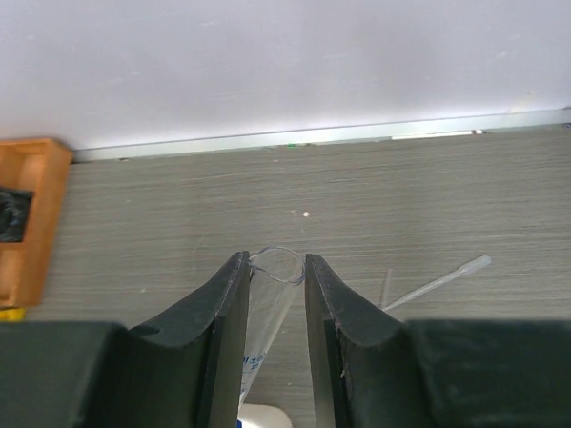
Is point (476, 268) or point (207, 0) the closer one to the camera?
point (207, 0)

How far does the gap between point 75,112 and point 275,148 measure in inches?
11.61

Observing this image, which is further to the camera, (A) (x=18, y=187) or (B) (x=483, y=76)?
(A) (x=18, y=187)

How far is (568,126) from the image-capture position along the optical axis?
512 mm

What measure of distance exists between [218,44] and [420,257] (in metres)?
0.359

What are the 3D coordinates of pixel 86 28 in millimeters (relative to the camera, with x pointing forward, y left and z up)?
(390, 210, 196)

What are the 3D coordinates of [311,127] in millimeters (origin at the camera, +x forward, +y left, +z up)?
(579, -40, 134)

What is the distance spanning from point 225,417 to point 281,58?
0.418 meters

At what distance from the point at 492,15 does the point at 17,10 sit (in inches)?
18.69

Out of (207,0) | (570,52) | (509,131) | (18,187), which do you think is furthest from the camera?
(18,187)

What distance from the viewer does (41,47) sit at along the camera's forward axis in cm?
41.6

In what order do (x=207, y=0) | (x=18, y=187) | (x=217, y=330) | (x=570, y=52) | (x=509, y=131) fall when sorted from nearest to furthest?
1. (x=217, y=330)
2. (x=207, y=0)
3. (x=570, y=52)
4. (x=509, y=131)
5. (x=18, y=187)

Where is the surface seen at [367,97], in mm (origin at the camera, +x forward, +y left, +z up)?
(508, -111, 157)

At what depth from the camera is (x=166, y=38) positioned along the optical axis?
40.5 centimetres

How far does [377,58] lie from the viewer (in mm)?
434

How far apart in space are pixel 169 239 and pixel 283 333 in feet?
0.718

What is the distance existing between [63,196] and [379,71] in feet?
1.732

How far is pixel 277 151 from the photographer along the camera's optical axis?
0.570m

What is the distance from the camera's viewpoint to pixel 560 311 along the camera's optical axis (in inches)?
17.52

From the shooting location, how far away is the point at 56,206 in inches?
23.62

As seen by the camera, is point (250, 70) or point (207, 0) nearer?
point (207, 0)

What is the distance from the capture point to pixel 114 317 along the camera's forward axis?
538 mm

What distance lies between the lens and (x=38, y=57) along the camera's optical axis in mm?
431
